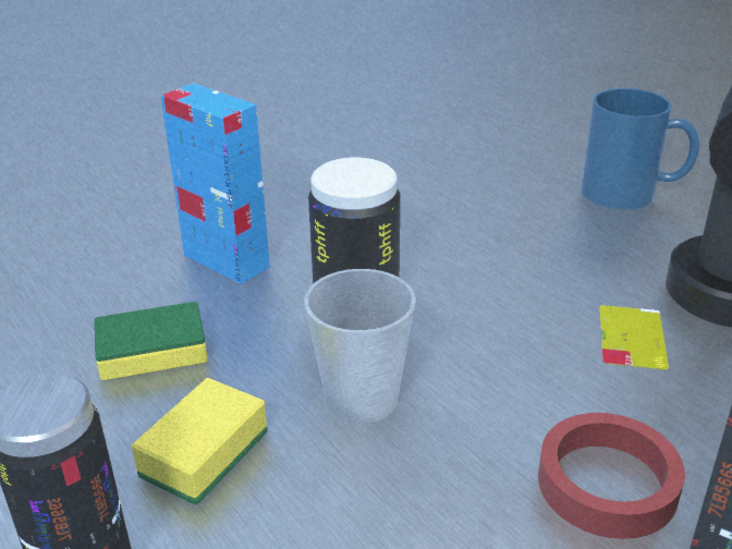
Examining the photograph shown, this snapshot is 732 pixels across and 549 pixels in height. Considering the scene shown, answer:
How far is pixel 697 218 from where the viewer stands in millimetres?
946

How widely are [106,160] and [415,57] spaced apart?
54.2cm

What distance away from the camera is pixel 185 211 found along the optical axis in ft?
2.807

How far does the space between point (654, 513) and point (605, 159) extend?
0.468 meters

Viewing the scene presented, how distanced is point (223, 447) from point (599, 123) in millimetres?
548

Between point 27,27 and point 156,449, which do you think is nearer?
point 156,449

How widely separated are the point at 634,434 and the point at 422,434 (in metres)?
0.158

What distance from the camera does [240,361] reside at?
0.750 meters

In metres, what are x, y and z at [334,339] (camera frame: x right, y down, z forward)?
(-0.022, 0.047, 0.629)

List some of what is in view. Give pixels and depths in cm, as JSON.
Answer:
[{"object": "cup", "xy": [361, 355], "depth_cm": 63.4}, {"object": "jar", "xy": [55, 465], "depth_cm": 47.6}, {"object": "sponge", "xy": [199, 440], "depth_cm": 62.2}]

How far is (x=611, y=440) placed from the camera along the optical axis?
654 mm

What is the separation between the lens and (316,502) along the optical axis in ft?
2.022

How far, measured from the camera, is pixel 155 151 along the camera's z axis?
110.1 cm

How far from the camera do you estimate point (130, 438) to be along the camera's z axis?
0.672 meters

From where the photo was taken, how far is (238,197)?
801 millimetres

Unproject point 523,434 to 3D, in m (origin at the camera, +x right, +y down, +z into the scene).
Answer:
(0.121, 0.123, 0.672)

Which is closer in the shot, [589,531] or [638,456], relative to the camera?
[589,531]

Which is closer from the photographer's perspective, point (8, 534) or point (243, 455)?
point (8, 534)
